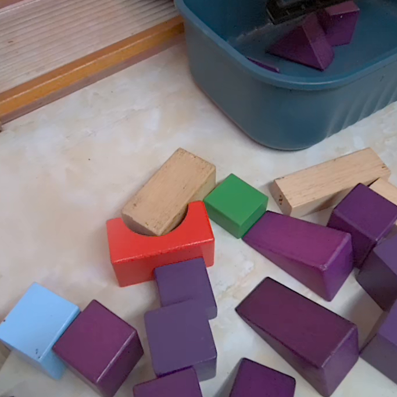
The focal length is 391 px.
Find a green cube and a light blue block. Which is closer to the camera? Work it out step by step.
Green cube: pixel (235, 204), depth ≈ 24.4 cm
Light blue block: pixel (36, 330), depth ≈ 18.7 cm
Comparison: 18.7 < 24.4
Closer: light blue block
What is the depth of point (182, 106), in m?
0.32
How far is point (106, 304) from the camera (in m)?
0.23
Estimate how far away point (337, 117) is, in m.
0.27
